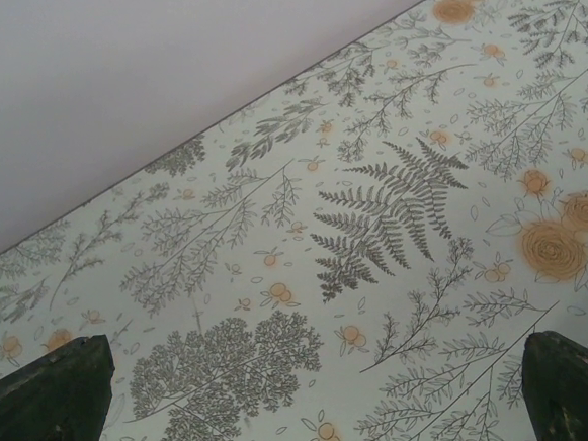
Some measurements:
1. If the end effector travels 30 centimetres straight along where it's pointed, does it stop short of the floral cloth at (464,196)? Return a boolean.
False
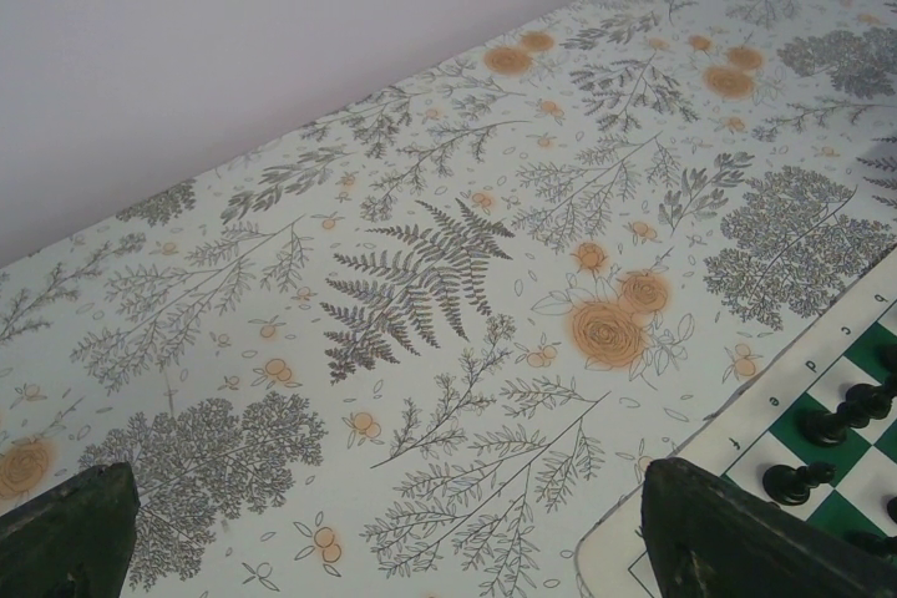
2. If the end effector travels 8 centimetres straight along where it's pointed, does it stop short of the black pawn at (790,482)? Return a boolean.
True
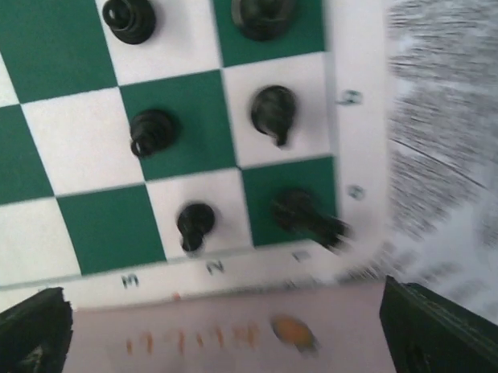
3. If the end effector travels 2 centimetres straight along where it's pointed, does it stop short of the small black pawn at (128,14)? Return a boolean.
True
